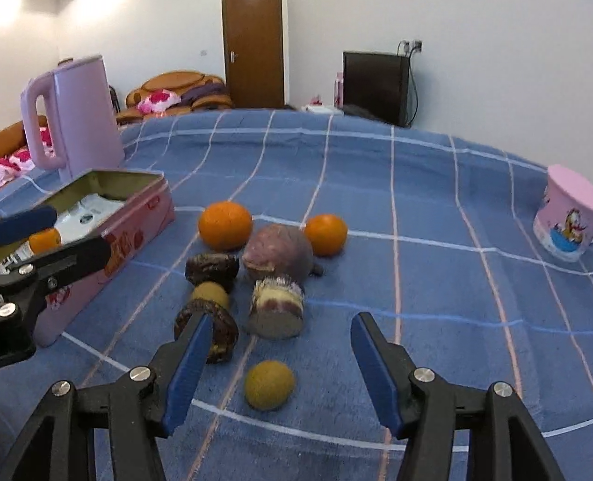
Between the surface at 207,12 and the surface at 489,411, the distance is 456 centimeters.
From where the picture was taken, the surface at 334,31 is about 216 centimeters away.
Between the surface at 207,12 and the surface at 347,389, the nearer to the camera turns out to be the surface at 347,389.
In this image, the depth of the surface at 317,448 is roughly 11 centimeters.
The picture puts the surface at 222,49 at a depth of 337 centimeters.
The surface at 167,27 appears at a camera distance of 290 centimeters.
